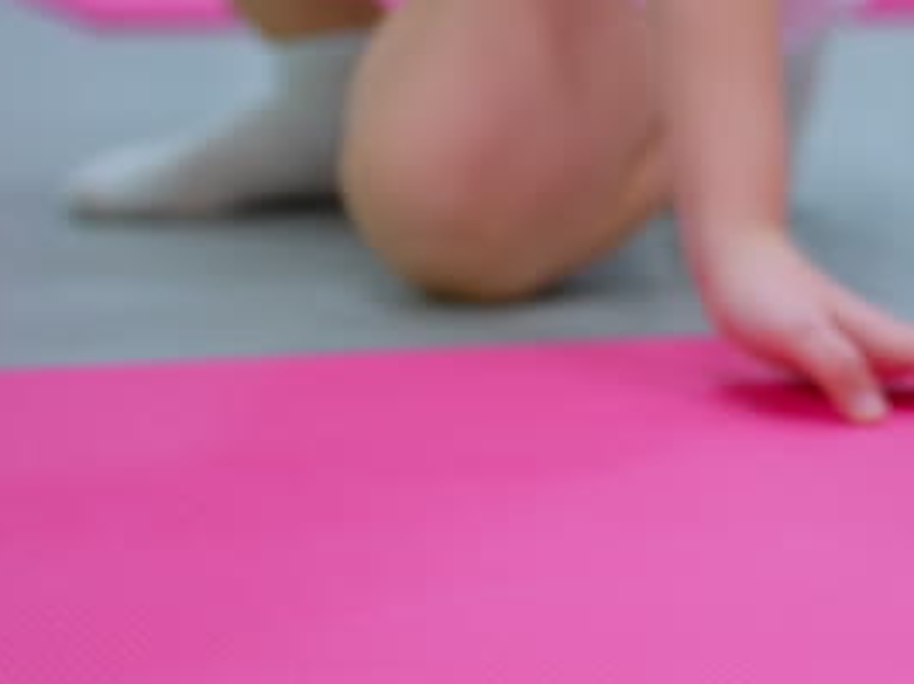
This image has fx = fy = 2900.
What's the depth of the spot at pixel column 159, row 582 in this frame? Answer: approximately 0.720 metres
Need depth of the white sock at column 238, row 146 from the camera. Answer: approximately 1.167 metres
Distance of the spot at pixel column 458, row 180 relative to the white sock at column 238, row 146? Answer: approximately 0.207 metres
